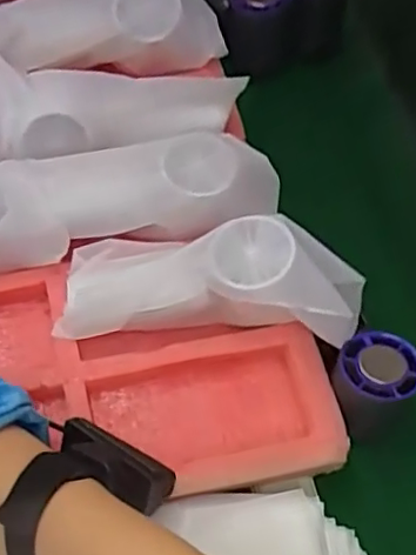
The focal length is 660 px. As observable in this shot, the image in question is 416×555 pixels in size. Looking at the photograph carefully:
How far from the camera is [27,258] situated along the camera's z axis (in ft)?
1.504

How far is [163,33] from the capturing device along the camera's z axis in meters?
0.572

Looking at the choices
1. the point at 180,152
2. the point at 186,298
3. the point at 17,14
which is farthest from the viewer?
the point at 17,14

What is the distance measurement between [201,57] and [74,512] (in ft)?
1.344

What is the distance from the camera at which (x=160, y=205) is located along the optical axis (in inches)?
18.92

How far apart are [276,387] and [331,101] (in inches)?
31.63

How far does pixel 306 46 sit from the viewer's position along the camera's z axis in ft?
2.127

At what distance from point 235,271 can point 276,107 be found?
80.1 centimetres

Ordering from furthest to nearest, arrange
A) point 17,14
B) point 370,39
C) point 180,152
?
point 370,39 → point 17,14 → point 180,152

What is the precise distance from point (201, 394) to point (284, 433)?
0.062 m

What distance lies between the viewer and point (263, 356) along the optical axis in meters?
0.463

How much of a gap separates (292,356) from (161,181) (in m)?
0.150

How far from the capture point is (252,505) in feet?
1.321

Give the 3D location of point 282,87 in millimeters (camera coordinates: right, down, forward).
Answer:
(110, -289, 1140)

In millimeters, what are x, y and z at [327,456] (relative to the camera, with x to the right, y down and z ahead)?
(76, 115, 423)

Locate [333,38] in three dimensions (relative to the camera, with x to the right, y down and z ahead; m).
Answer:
(0.104, -0.202, 0.645)

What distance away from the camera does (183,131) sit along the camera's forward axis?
51.1 centimetres

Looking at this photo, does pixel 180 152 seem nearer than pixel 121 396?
No

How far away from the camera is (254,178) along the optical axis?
0.490 meters

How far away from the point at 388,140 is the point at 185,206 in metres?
0.763

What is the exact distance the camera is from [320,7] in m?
0.633

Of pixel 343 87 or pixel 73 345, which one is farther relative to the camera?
pixel 343 87

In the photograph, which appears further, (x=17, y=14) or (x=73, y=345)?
(x=17, y=14)
